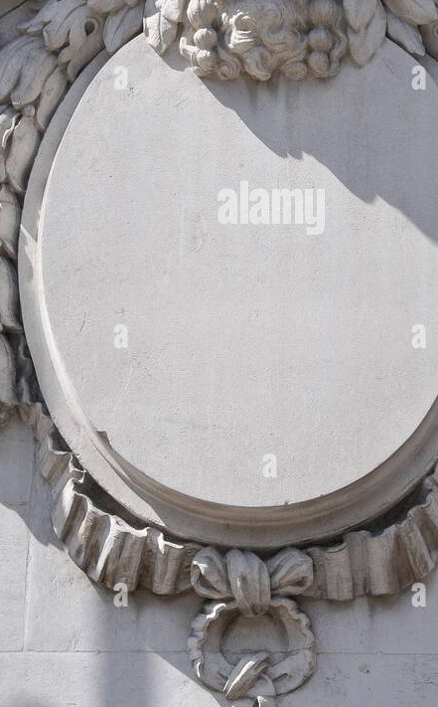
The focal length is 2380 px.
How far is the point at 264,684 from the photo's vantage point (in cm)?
834

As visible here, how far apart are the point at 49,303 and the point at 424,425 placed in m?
1.43

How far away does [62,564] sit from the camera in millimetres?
8537

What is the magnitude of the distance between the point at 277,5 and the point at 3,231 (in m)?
1.31

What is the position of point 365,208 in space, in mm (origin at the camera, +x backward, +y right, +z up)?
(-8617, 530, 526)

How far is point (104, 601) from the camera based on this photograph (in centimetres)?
849

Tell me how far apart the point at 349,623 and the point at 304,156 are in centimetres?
169

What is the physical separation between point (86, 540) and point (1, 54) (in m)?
1.90

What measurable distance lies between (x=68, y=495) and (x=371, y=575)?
112 cm

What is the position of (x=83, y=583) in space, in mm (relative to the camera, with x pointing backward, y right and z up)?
(-8507, -479, -814)

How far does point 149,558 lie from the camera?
27.7 ft

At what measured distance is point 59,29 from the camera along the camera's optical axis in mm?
8902

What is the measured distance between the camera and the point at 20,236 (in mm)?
8836

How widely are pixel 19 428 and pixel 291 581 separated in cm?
116

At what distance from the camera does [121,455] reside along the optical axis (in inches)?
333

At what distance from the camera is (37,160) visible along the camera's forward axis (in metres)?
8.89

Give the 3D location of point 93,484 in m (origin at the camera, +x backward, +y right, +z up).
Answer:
(-8.59, -0.45, -0.47)

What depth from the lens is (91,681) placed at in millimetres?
8403
